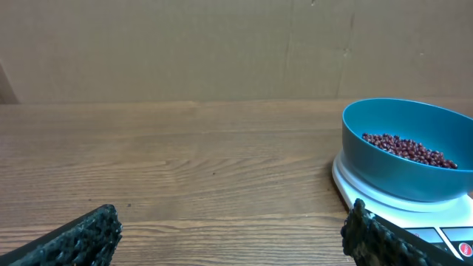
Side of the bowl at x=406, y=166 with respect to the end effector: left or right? Easy: right.
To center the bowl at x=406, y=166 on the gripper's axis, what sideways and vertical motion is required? The gripper should go 16.7 centimeters to the right and 6.1 centimeters down.
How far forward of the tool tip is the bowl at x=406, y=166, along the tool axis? 12.7 centimeters.
